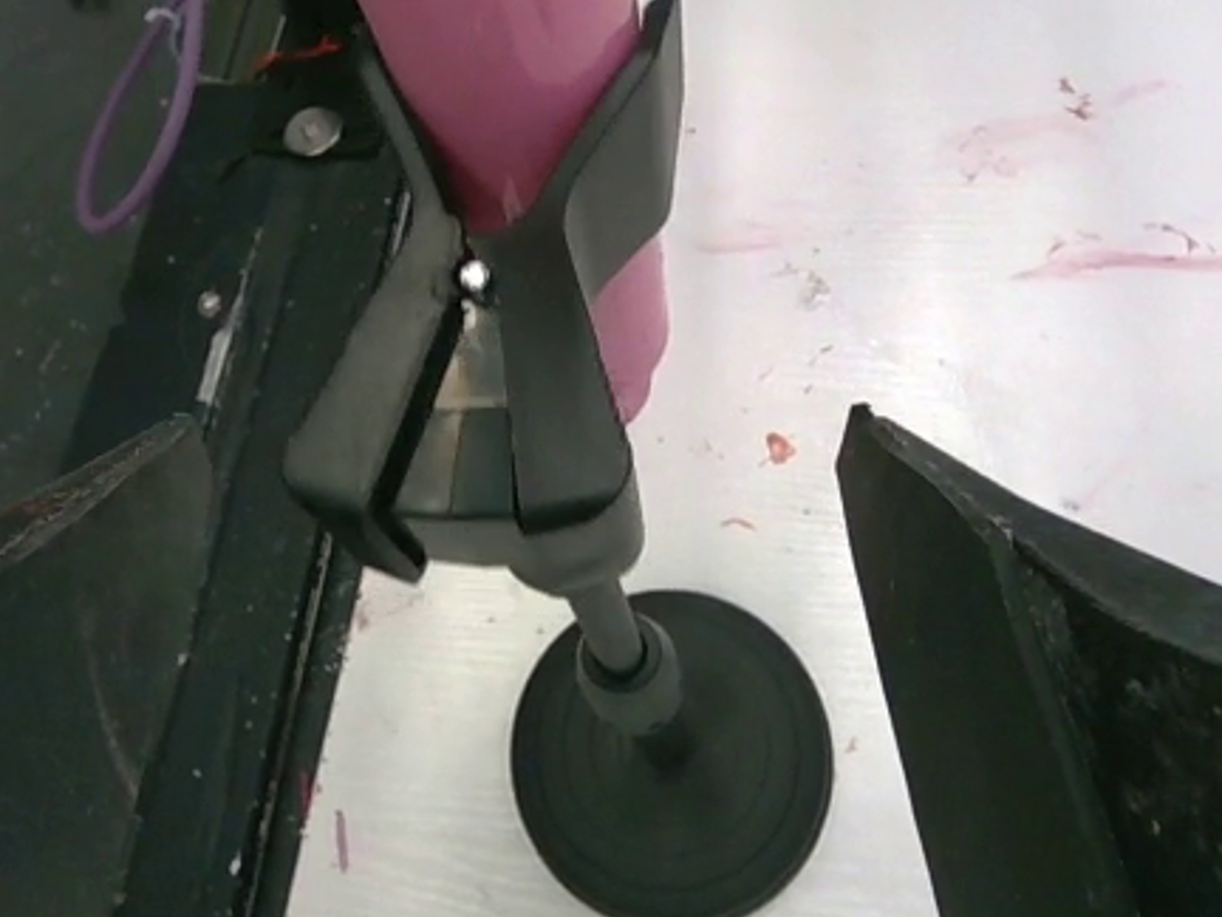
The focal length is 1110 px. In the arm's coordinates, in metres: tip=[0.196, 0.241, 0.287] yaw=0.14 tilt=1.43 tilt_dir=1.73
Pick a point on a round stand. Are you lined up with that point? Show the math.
Round stand: at (668, 847)
Spot straight below the gripper: (522, 447)
Gap right in the image ≈ 0.001 m
Gap up in the image ≈ -0.024 m
Image right, in the arm's axes = (cos(yaw), sin(yaw)) = (cos(0.14), sin(0.14)) = (0.990, 0.140)
Image up, in the arm's axes = (-sin(yaw), cos(yaw)) = (-0.140, 0.990)
Move = gap right × image right + gap up × image up = 0.001 × (0.990, 0.140) + (-0.024) × (-0.140, 0.990) = (0.004, -0.024) m
Goal = tip + move = (0.196, 0.241) + (0.004, -0.024) = (0.200, 0.217) m
Length of the move = √(0.004² + (-0.024)²) = 0.024 m
Lined up (within 0.02 m)? 0.024 ≥ 0.02, so no
